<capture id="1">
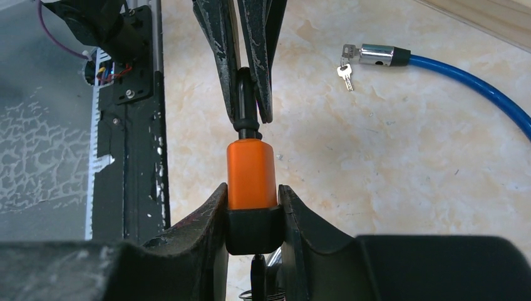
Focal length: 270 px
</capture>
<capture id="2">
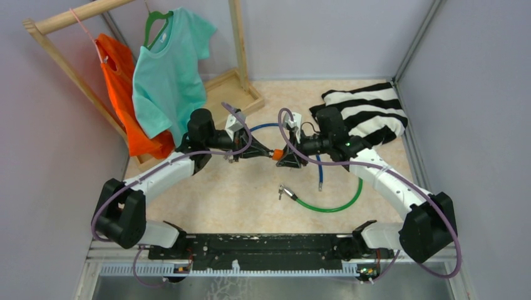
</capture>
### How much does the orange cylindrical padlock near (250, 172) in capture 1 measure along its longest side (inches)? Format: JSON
{"estimate_in": 1}

